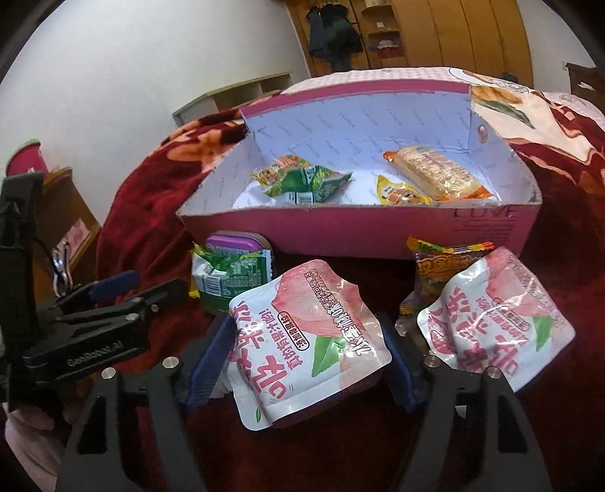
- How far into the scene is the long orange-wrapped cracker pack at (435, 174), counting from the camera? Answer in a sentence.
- The long orange-wrapped cracker pack at (435, 174) appears at a camera distance of 16.0 centimeters.
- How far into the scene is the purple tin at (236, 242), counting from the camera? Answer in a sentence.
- The purple tin at (236, 242) appears at a camera distance of 15.9 centimeters.
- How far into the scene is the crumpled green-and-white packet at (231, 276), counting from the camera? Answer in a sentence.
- The crumpled green-and-white packet at (231, 276) appears at a camera distance of 14.3 centimeters.
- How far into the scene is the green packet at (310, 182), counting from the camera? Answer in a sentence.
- The green packet at (310, 182) appears at a camera distance of 20.4 centimeters.
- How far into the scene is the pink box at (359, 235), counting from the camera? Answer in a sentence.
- The pink box at (359, 235) appears at a camera distance of 13.4 centimeters.
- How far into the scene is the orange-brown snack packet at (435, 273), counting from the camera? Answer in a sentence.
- The orange-brown snack packet at (435, 273) appears at a camera distance of 10.8 centimeters.
